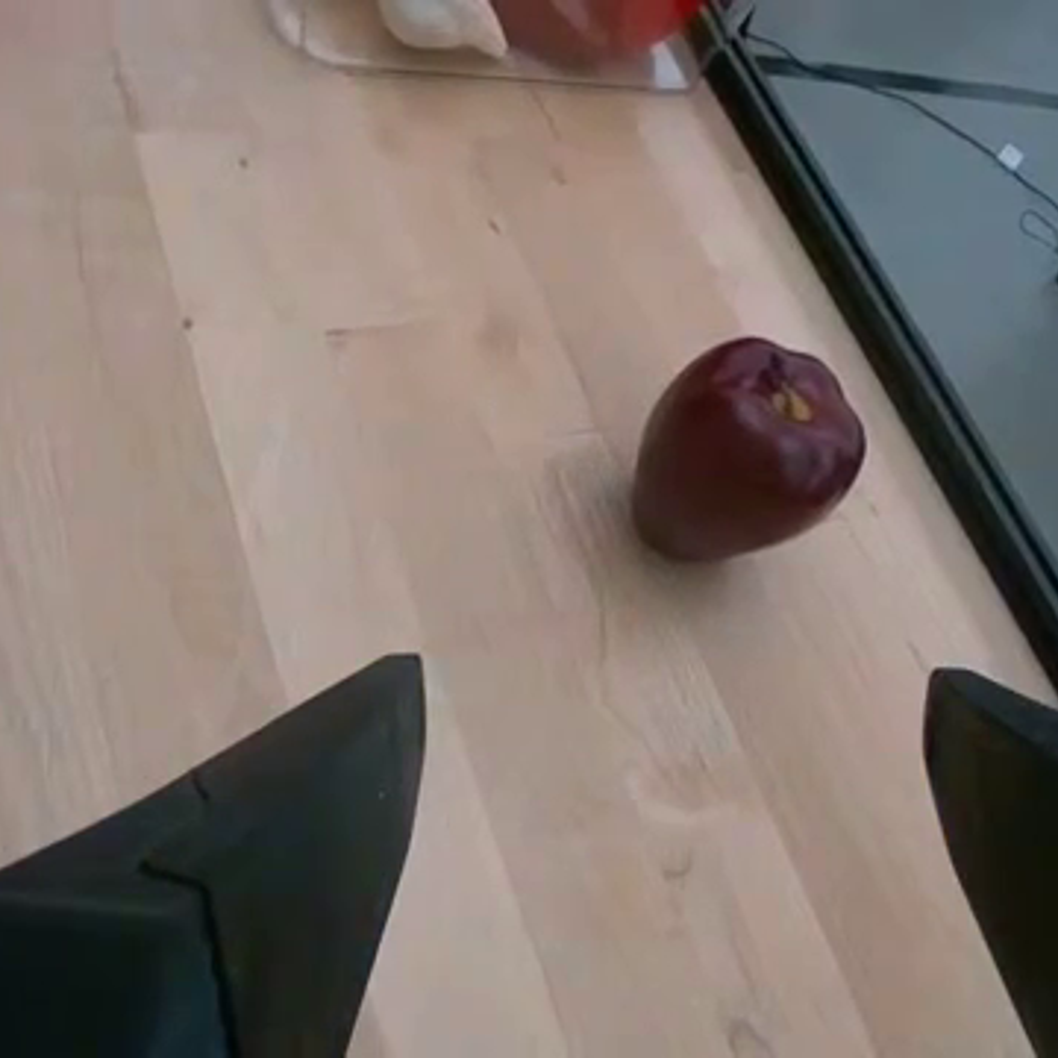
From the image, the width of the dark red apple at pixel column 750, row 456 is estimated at 8.0 cm.
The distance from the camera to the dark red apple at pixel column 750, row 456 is 29.9 cm.
